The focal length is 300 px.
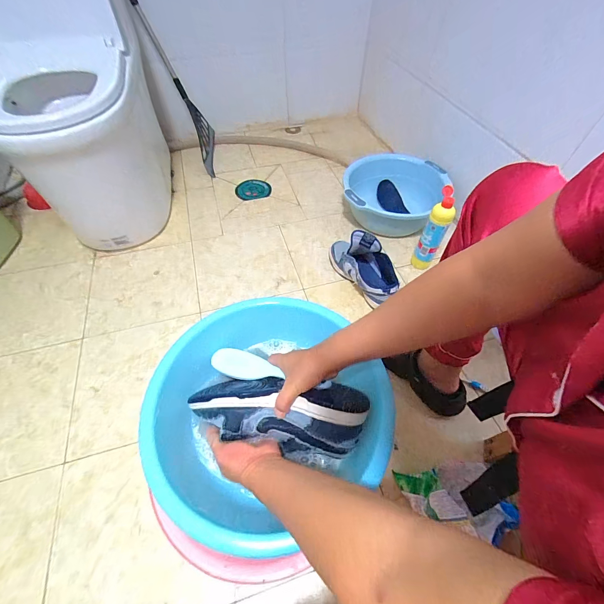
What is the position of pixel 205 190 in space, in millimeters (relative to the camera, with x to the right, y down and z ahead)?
(-380, -437, 1176)

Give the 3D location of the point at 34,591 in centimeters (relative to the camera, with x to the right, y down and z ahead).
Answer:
(-44.7, 48.4, 50.0)

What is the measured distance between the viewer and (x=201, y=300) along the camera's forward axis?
0.87m

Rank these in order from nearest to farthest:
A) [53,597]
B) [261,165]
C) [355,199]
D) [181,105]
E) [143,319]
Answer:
[53,597], [143,319], [355,199], [181,105], [261,165]

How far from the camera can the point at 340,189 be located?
1.22m

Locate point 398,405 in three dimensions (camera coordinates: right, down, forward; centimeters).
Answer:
(23.1, 24.9, 71.9)

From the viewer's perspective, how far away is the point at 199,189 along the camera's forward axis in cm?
117.4

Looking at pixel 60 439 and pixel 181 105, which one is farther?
pixel 181 105

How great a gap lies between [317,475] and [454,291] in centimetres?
24.8

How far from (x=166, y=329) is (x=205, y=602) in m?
0.57

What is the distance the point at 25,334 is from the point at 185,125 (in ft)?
3.04

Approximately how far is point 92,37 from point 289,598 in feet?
4.54

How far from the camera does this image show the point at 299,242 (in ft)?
3.37

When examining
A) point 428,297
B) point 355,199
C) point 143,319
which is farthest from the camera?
point 355,199

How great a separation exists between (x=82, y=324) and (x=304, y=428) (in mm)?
716

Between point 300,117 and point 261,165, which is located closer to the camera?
point 261,165

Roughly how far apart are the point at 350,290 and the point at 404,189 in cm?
50.8

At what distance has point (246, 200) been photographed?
1168 millimetres

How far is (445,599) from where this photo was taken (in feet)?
0.53

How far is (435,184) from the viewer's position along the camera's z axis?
1105 millimetres

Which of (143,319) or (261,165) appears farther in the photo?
(261,165)

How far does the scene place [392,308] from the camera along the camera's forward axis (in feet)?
1.18

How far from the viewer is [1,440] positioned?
2.073 feet
